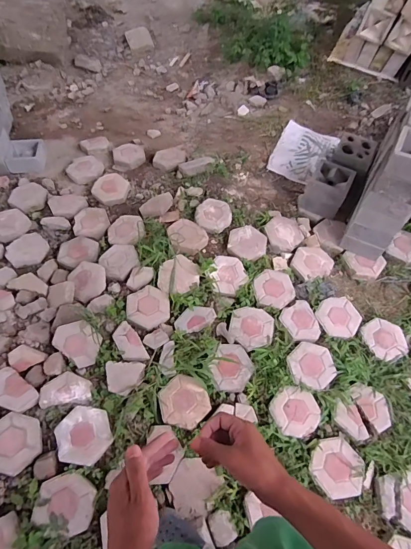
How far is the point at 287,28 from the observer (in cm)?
233.1

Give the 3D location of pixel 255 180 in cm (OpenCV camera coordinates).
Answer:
(29.2, -54.7, 206.2)

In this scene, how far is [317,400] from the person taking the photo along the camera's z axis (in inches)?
56.95

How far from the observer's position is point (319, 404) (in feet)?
4.73

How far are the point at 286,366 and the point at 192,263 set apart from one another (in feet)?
2.08

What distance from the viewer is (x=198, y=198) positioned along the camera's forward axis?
1.96 metres

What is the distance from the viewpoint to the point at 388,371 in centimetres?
152.0

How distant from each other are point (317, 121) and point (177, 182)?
1.08m

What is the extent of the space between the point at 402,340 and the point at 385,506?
0.67 meters

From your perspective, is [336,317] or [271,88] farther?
[271,88]

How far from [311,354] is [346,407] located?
0.24 m

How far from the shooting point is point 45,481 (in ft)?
4.08

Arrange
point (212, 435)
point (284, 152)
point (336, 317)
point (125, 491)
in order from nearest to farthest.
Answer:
1. point (125, 491)
2. point (212, 435)
3. point (336, 317)
4. point (284, 152)

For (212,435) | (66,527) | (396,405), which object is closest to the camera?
(212,435)

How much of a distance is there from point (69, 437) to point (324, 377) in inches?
40.63

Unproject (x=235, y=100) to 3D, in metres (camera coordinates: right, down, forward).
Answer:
(0.204, -1.197, 2.441)

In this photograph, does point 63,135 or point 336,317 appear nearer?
point 336,317

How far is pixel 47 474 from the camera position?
4.114ft

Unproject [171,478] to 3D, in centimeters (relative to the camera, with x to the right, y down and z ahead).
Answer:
(-12.5, 74.5, 129.3)

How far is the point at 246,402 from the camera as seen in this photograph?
145.1 cm

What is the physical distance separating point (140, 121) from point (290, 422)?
207.4 cm

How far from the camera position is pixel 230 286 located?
1667 mm

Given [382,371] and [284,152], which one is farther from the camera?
[284,152]
